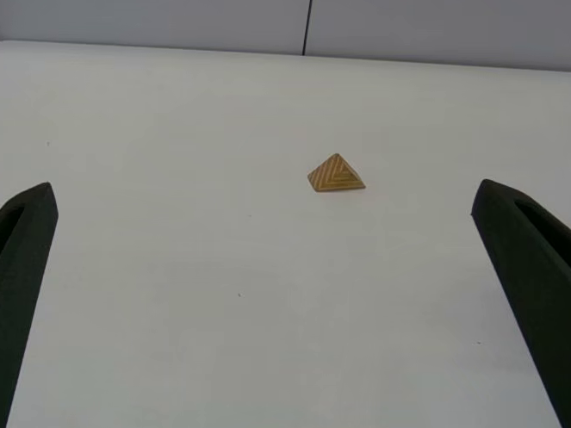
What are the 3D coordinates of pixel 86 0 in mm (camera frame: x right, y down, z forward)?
(-246, -263, 665)

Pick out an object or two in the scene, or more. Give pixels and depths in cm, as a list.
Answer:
- prism (336, 174): 49.5 cm

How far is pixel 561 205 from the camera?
1.712 feet

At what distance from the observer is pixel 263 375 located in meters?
0.337

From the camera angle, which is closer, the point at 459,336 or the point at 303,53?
the point at 459,336

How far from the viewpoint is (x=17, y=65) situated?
62.3 centimetres

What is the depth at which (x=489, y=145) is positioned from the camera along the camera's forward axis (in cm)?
59.3

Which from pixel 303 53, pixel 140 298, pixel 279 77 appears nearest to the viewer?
pixel 140 298

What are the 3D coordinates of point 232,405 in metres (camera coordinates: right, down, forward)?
(-0.031, 0.111, 0.319)

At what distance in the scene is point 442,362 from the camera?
0.365 meters

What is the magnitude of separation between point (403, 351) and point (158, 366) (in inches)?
6.18

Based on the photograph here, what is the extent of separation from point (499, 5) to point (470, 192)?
0.320m

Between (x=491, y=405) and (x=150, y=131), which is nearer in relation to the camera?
(x=491, y=405)

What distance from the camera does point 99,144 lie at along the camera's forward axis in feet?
1.689

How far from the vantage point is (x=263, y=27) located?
27.73 inches

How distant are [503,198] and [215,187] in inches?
15.01

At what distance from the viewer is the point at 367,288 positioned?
1.340 ft
